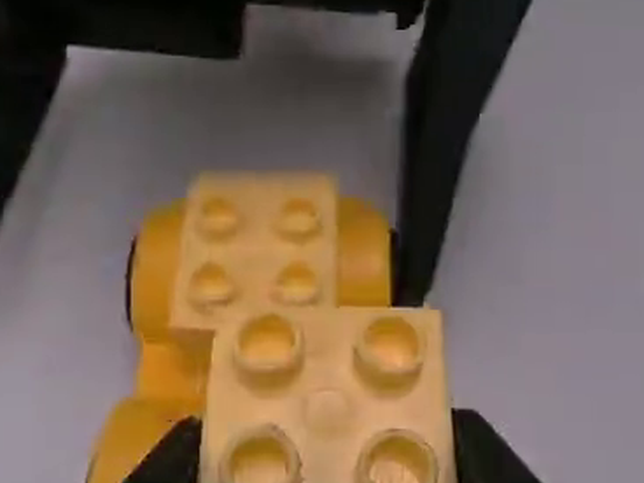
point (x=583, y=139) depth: 20.7 cm
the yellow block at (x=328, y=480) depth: 8.2 cm
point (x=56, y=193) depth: 19.6 cm
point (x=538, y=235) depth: 18.7 cm
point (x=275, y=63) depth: 22.7 cm
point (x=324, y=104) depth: 21.6 cm
